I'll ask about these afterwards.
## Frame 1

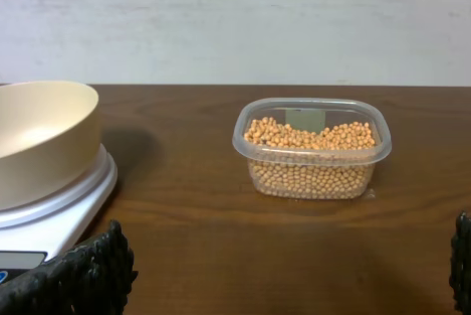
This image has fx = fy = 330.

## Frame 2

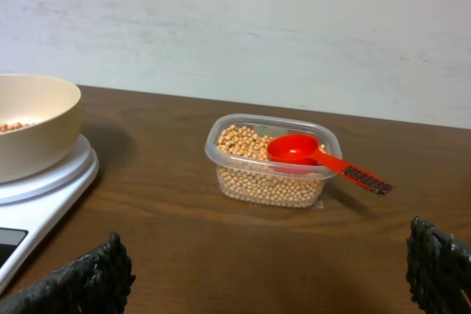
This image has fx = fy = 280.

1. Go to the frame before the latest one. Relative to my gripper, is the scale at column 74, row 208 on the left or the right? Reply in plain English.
Left!
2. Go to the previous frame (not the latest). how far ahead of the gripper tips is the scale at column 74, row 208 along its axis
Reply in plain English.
Roughly 177 millimetres ahead of the tips.
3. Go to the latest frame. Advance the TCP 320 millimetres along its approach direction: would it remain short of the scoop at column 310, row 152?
No.
